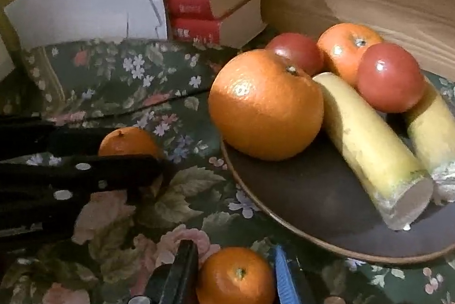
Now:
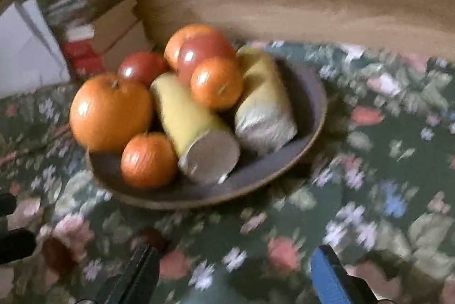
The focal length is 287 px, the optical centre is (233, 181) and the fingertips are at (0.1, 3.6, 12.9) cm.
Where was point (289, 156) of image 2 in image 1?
out of view
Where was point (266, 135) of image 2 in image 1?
[454, 188]
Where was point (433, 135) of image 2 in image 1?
out of view
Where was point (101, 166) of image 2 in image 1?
[244, 170]
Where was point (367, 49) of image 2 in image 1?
out of view
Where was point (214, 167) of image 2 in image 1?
[405, 215]
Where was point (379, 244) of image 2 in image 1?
out of view
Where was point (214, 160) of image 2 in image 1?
[410, 207]
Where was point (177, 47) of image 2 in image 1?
[344, 46]
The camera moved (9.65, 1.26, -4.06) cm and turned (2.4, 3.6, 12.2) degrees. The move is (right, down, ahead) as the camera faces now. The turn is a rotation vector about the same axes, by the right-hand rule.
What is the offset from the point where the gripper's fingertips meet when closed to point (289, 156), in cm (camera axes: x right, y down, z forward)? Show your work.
Match in image 1: out of view, so can't triangulate
Depth ≈ 17.1 cm
Right of the camera = (x - centre x) · depth / focal length = (289 - 233) · 17.1 / 287 = 3.3 cm
Down from the camera = (y - centre y) · depth / focal length = (156 - 181) · 17.1 / 287 = -1.5 cm
Offset = (right, down, depth) - fingertips = (3.3, -1.5, 17.1) - (0.1, 3.6, 12.9) = (3.2, -5.1, 4.2) cm
If I closed now, would that point be between the fingertips? no
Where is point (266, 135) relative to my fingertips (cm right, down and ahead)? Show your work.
Match in image 1: (454, 188)
Lens distortion: too large to triangulate
Depth ≈ 17.6 cm
Right of the camera = (x - centre x) · depth / focal length = (266 - 233) · 17.6 / 287 = 2.0 cm
Down from the camera = (y - centre y) · depth / focal length = (135 - 181) · 17.6 / 287 = -2.8 cm
Offset = (right, down, depth) - fingertips = (2.0, -2.8, 17.6) - (0.1, 3.6, 12.9) = (1.9, -6.4, 4.7) cm
If I closed now, would that point be between the fingertips? no
